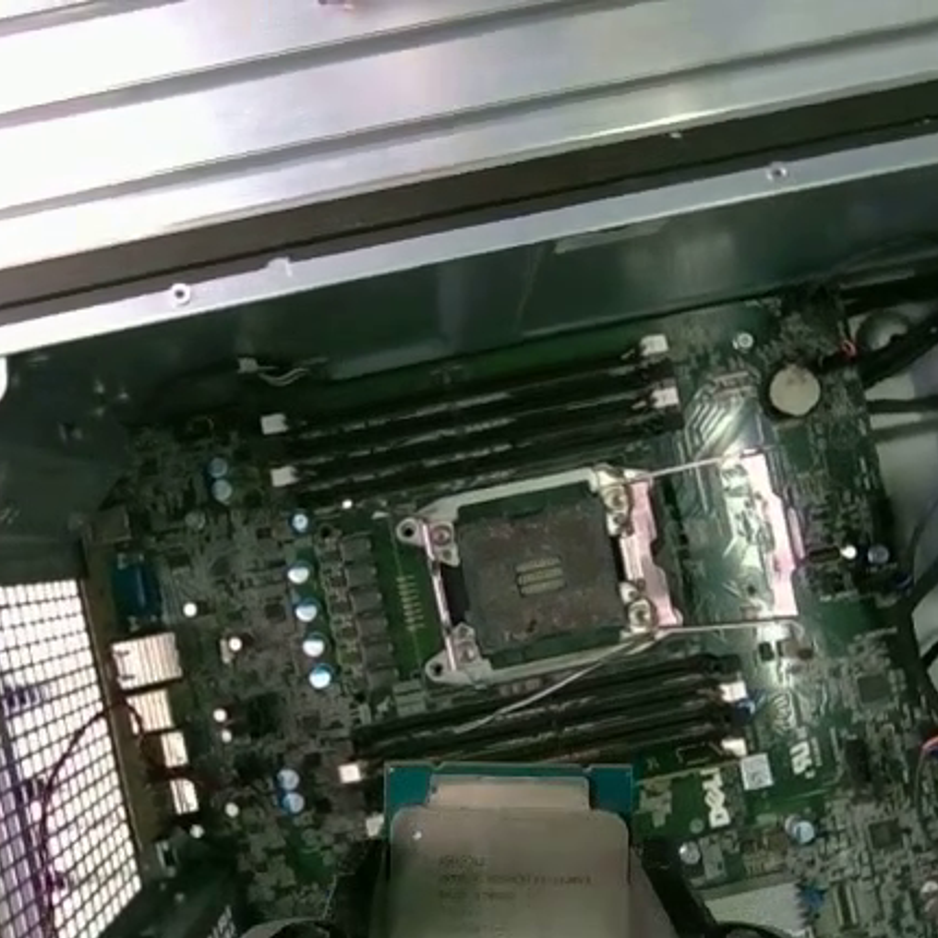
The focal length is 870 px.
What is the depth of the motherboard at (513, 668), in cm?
33.7
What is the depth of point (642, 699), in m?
0.340
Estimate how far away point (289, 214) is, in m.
0.192
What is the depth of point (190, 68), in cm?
19.5
